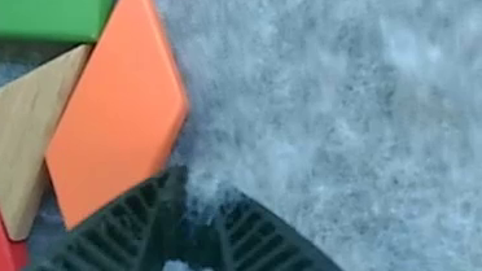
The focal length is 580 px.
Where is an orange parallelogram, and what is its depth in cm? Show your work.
Position in the image: (127, 109)
Edge pixels: (77, 86), (176, 134)
Apparent size = √((176 − 77)² + (134 − 86)²) = 110 px
Physical size ≈ 2.6 cm
Depth = focal length × physical size / apparent size = 580 × 2.6 / 110 = 13.7 cm
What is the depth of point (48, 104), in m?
0.139
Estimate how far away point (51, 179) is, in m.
0.142
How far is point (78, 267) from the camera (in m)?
0.093
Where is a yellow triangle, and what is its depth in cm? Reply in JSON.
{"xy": [12, 122], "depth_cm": 14.0}
